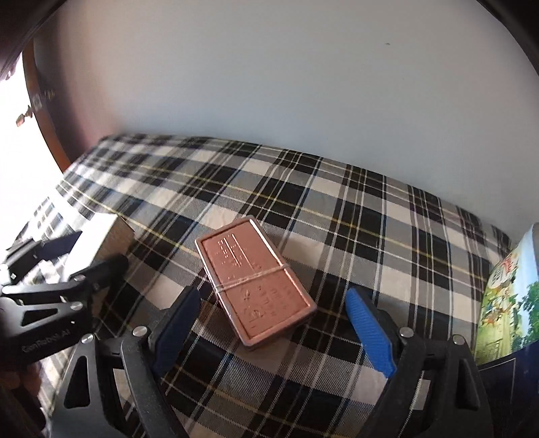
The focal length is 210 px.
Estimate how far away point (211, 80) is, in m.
0.182
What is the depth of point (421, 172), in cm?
16.6
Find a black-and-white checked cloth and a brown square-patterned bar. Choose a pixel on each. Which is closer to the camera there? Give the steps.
Black-and-white checked cloth: pixel (347, 225), depth ≈ 14.2 cm
Brown square-patterned bar: pixel (261, 294), depth ≈ 9.5 cm
Comparison: 9.5 < 14.2
Closer: brown square-patterned bar
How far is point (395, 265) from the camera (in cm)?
12.1
